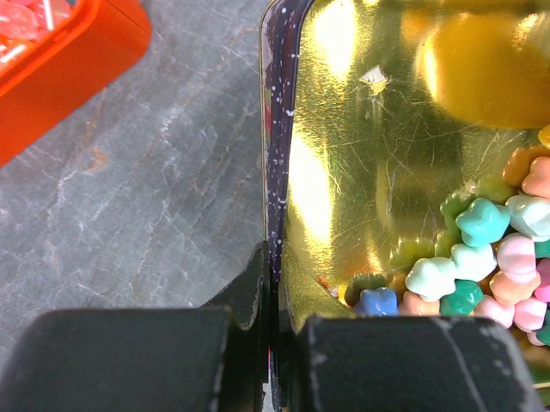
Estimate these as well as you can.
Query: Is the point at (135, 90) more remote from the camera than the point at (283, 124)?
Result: yep
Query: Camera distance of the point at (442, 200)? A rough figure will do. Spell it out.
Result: eighteen centimetres
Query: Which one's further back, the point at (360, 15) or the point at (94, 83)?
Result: the point at (94, 83)
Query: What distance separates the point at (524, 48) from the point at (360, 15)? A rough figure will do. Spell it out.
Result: nine centimetres
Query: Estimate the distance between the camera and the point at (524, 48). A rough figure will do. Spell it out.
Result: seventeen centimetres
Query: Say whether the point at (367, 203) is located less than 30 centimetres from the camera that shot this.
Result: yep
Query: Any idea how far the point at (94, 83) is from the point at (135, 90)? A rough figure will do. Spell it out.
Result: two centimetres
